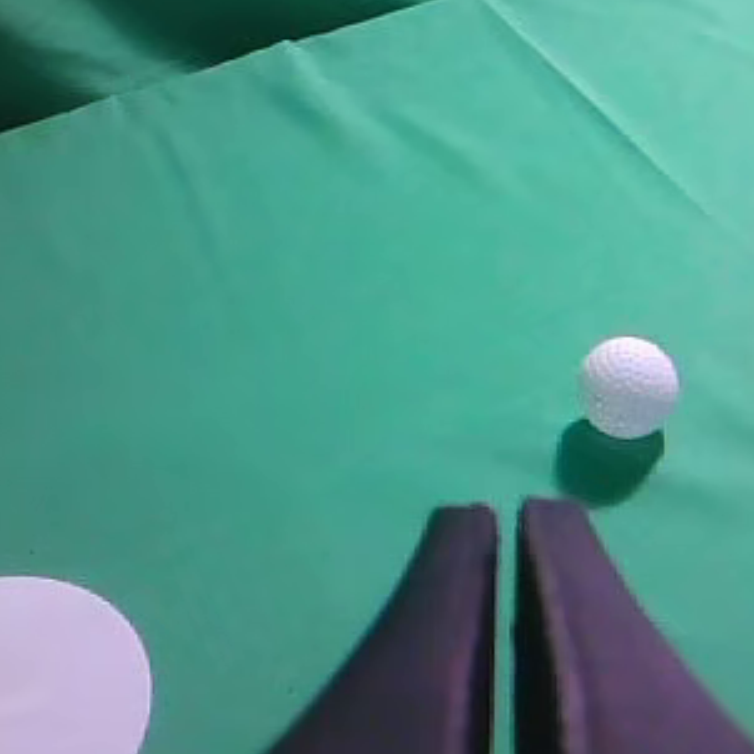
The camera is 37 cm above the table.
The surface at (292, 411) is 0 cm above the table.
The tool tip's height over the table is 27 cm.
